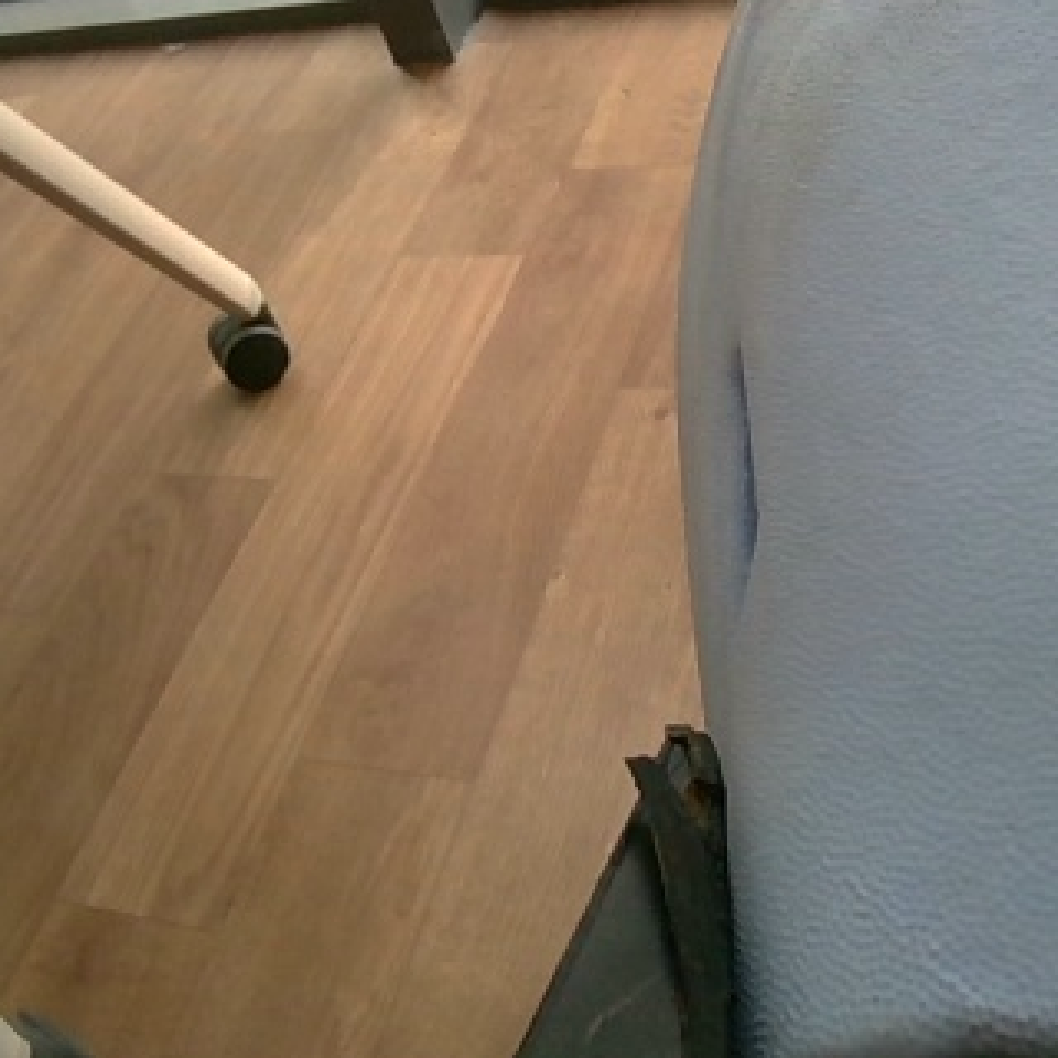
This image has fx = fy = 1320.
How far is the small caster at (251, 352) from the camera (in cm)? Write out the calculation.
Actual span ≈ 5.9 cm
Edge pixels: (233, 316), (270, 389)
Apparent span = sqrt((270 - 233)^2 + (389 - 316)^2) = 82 px
Distance from the camera = focal length * actual span / apparent span = 1320 * 5.9 / 82 = 95.0 cm
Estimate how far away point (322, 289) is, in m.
1.022
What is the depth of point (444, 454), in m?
0.860
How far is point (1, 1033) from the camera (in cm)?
60.4
